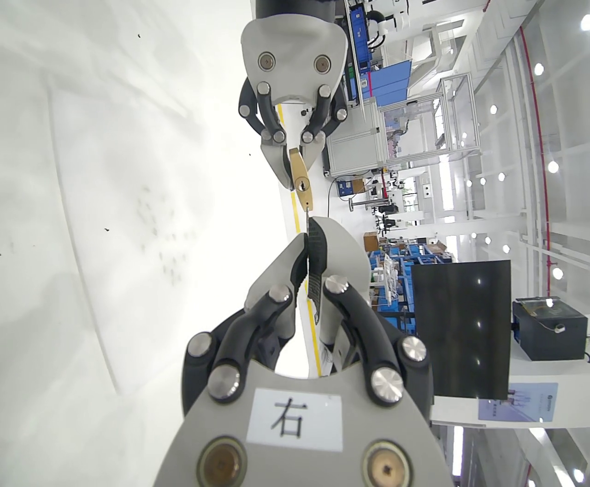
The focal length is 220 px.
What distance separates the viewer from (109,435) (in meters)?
0.19

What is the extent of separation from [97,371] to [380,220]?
680.9cm

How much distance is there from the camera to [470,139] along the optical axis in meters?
2.52

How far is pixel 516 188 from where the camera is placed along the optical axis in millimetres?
4490

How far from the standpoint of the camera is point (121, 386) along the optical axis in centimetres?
20.8

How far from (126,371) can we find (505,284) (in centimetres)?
220.2

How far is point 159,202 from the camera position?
0.27 m

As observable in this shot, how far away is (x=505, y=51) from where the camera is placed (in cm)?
417.2

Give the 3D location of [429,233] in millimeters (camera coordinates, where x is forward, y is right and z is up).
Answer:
(5765, 3433, 28)

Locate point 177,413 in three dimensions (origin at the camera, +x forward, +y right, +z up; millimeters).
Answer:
(258, -154, -224)

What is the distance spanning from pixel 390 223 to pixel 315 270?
6746mm

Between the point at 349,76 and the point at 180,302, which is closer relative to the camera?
the point at 180,302

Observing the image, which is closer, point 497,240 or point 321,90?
point 321,90

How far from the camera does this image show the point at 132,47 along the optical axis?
0.793 feet

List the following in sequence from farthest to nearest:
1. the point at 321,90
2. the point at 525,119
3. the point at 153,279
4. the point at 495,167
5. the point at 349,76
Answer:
the point at 495,167, the point at 525,119, the point at 349,76, the point at 153,279, the point at 321,90

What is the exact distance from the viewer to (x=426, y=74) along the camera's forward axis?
528.6 cm

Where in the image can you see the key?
(306, 216)

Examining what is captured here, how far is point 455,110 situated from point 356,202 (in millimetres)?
2254
